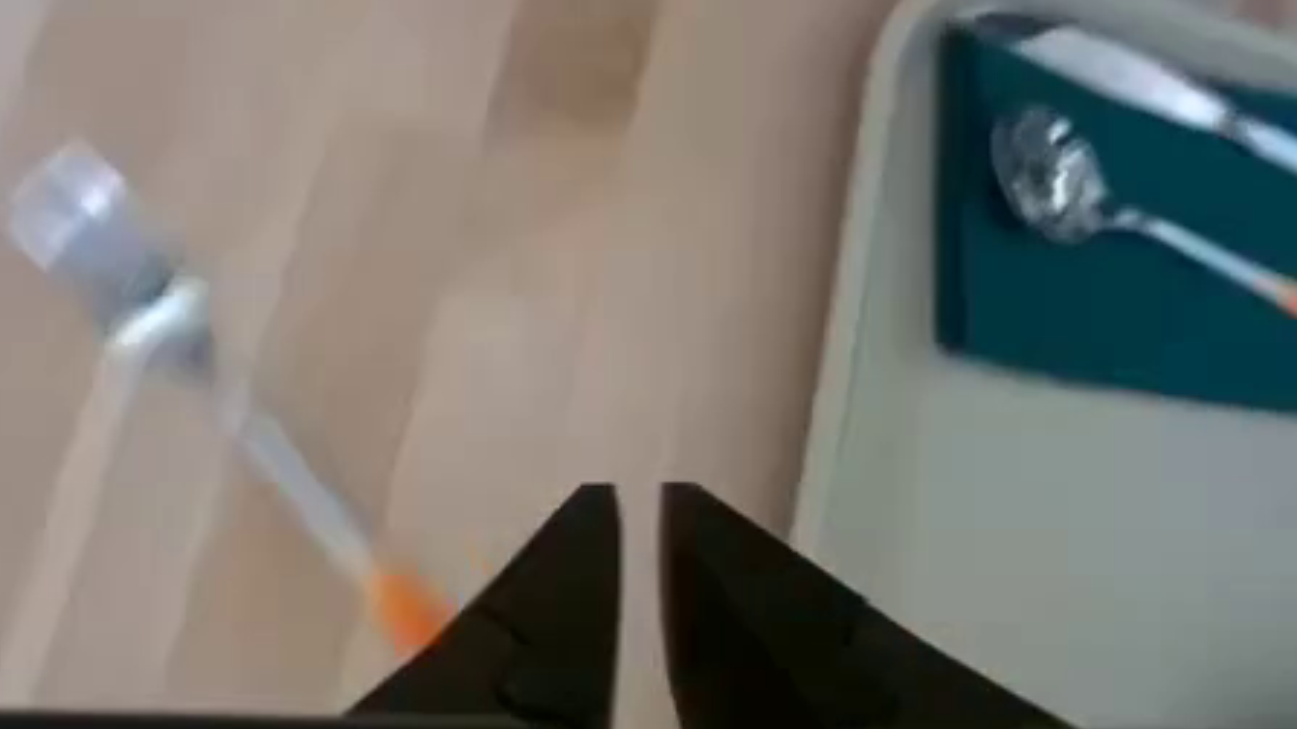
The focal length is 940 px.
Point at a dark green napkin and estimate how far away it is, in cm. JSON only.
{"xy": [1101, 312], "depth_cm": 34.4}
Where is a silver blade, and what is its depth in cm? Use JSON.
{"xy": [1069, 50], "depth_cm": 34.7}
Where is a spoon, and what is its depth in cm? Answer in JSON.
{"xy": [1048, 169], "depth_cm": 33.8}
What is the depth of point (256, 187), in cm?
29.8
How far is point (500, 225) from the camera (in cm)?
31.2
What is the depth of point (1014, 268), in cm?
33.8
